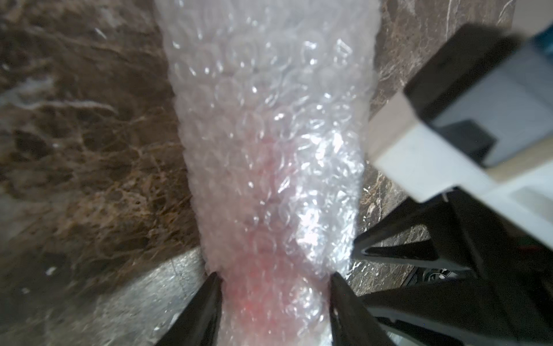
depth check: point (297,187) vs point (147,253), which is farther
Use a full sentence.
When point (297,187) and point (147,253) are compared by camera distance, the farther is point (147,253).
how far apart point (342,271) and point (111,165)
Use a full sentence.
Measured in 3D, the distance from point (342,271) to point (111,165) is 111 mm.
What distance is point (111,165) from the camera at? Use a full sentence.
The distance between the lens and point (111,165) is 82 mm.
